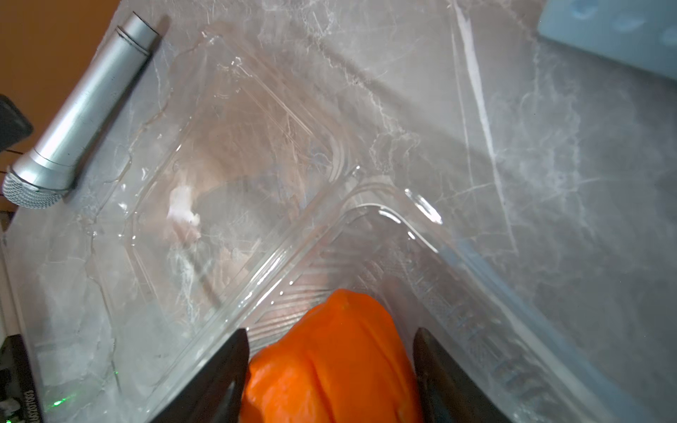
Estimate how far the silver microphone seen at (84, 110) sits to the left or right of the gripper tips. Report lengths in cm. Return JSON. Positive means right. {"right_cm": -26.6}
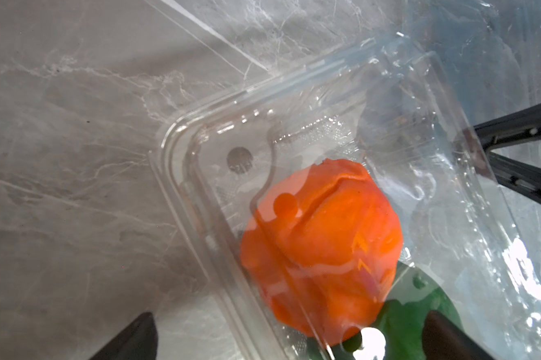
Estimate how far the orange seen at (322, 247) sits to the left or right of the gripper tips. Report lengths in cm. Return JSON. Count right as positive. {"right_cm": 1.1}
